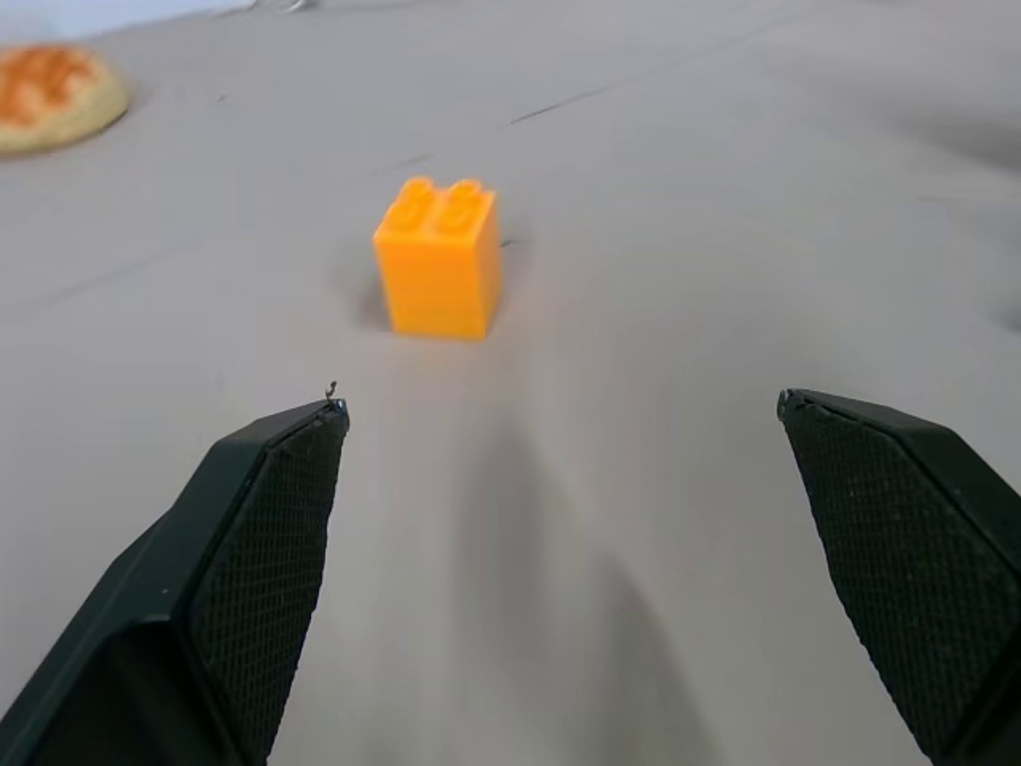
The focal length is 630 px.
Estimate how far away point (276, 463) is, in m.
0.073
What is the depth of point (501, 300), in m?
0.228
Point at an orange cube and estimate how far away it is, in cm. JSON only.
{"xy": [439, 260], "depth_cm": 18.9}
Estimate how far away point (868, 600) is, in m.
0.078
